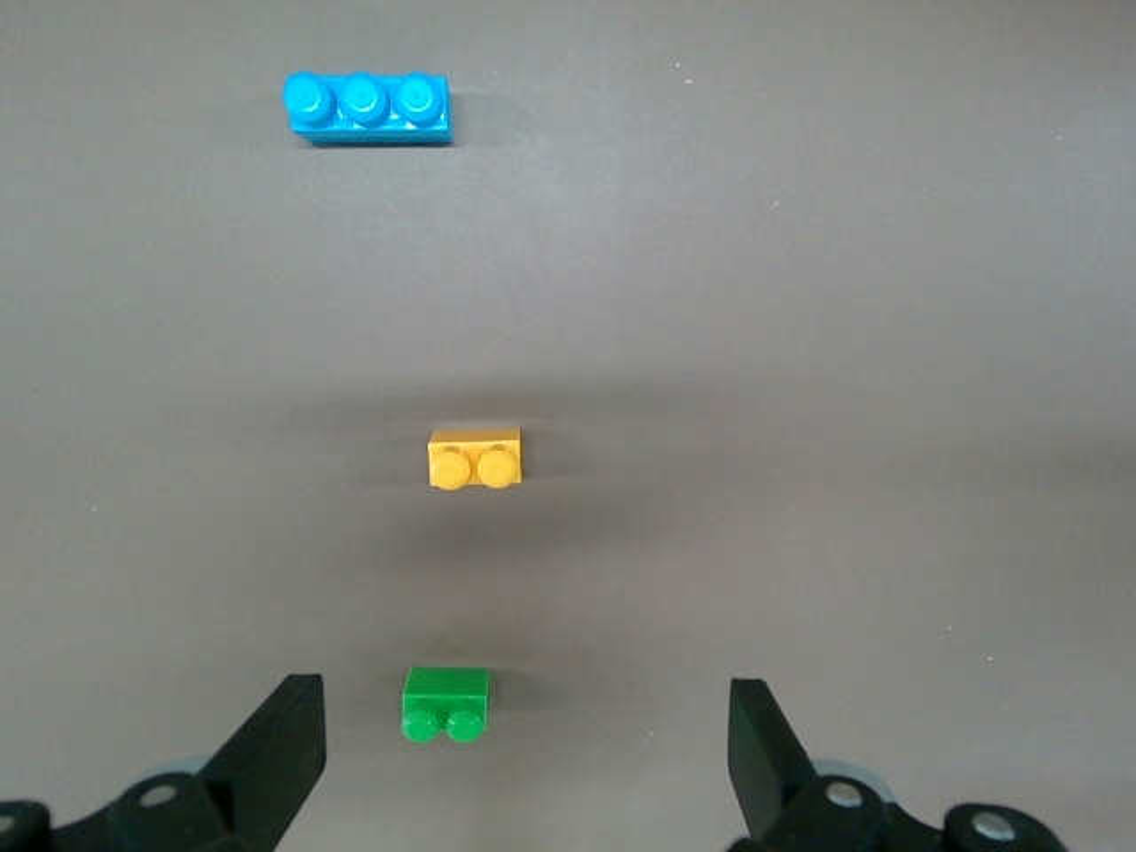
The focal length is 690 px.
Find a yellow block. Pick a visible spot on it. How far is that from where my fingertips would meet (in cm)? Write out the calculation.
Where the fingertips would meet: at (530, 693), depth ~ 16.4 cm
Yellow block: at (474, 458), depth ~ 46.8 cm
Ahead = object depth - fingertip depth = 46.8 - 16.4 = 30.4 cm
Right of the fingertips ~ -5.7 cm
Down from the fingertips ~ -4.5 cm
Straight-line distance = sqrt(ahead**2 + right**2 + down**2) = sqrt(30.4**2 + (-5.7)**2 + (-4.5)**2) = 31.3 cm
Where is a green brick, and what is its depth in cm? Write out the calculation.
Location: (442, 703)
Edge pixels: (402, 705), (489, 705)
Size in the image = 489 - 402 = 87 px
True size ~ 6.4 cm
Distance from the camera = focal length * true size / size in the image = 690 * 6.4 / 87 = 50.8 cm
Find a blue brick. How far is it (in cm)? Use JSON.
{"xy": [368, 109], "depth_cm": 40.2}
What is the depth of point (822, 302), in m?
0.505
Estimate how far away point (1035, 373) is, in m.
0.533
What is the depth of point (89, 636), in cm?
51.5
